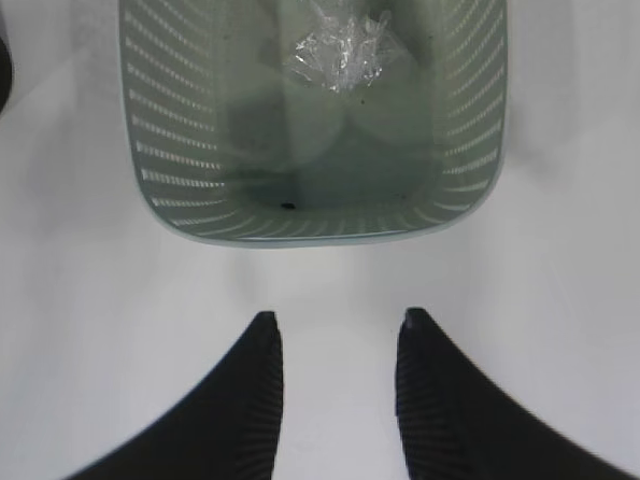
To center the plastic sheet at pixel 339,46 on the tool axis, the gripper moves 0.5 cm right and 4.0 cm up.
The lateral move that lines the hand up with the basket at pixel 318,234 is 0.5 cm left.
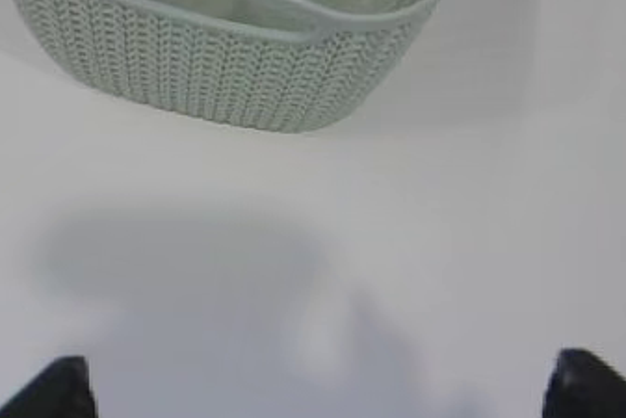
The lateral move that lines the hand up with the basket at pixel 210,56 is 3.0 cm left.
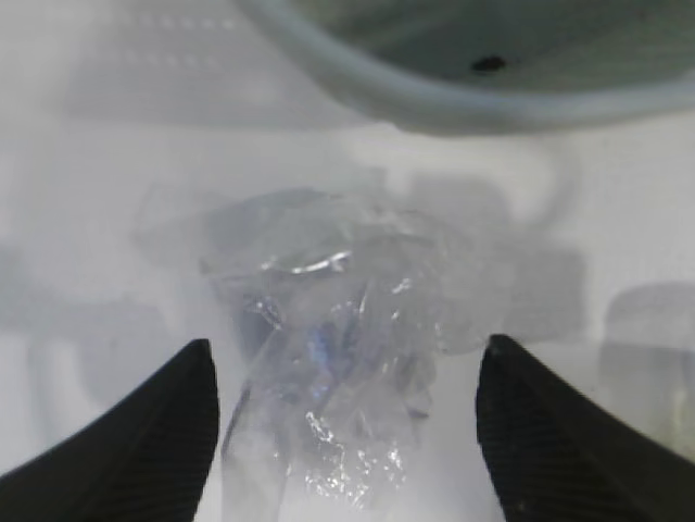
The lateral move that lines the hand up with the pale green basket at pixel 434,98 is 2.3 cm right.
